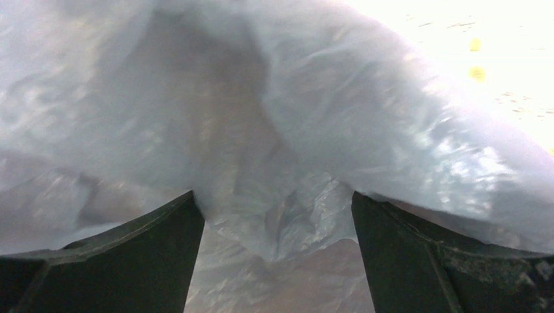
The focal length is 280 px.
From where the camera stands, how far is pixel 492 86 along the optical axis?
35.2cm

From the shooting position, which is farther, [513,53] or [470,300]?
[513,53]

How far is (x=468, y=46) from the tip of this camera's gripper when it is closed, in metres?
0.348

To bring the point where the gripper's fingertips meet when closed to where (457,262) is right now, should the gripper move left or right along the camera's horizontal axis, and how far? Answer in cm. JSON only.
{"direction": "right", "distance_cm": 4.2}

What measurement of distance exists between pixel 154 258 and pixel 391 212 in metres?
0.084

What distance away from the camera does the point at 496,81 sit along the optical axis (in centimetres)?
35.2

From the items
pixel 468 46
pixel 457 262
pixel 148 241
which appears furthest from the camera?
pixel 468 46

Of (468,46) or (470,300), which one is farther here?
(468,46)

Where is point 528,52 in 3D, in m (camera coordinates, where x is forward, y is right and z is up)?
(0.356, 0.316, 0.137)

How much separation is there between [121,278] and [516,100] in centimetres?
45.6

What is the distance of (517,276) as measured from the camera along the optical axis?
1.89 inches

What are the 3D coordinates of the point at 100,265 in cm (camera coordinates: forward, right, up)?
(6.5, -4.1, -2.4)

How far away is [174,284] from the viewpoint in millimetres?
107

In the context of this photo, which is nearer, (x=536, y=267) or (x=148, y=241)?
(x=536, y=267)

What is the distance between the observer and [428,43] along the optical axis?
0.344 m

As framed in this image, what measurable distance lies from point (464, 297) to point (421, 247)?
18 mm

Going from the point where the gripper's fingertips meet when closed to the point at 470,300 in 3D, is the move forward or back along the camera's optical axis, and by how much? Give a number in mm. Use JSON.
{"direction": "back", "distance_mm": 90}

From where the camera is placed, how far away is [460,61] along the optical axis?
34.8cm

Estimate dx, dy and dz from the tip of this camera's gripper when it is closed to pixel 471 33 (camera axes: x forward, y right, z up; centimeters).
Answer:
(20.0, 24.0, 17.6)

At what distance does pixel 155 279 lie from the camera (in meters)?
0.092

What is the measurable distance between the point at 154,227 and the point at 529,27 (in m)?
0.484

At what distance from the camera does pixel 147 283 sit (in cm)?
8.6

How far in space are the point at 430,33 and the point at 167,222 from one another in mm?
376

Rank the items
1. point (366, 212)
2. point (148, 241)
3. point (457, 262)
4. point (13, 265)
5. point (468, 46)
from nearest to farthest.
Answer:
point (13, 265)
point (457, 262)
point (148, 241)
point (366, 212)
point (468, 46)

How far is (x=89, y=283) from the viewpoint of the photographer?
60 mm

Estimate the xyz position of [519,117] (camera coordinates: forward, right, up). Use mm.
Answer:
(356, 306, 55)

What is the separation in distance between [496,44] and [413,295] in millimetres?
402
